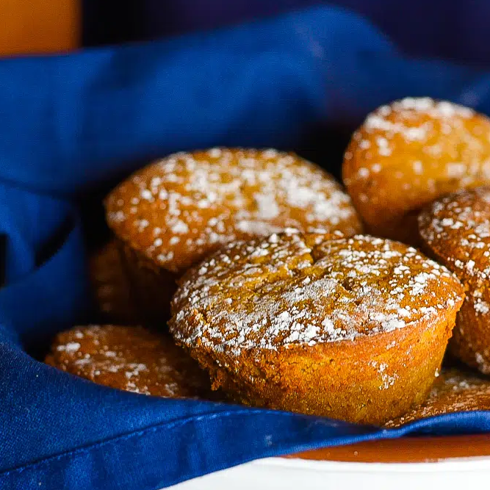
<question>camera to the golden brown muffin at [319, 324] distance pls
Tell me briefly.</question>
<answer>Estimated at 34.0 cm.</answer>
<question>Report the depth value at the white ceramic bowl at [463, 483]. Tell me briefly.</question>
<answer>Somewhere near 29.7 cm.</answer>
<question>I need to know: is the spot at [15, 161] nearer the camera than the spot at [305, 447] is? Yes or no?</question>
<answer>No</answer>
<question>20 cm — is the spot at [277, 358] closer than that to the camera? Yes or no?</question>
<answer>No</answer>
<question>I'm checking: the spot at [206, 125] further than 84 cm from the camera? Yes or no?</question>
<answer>No</answer>
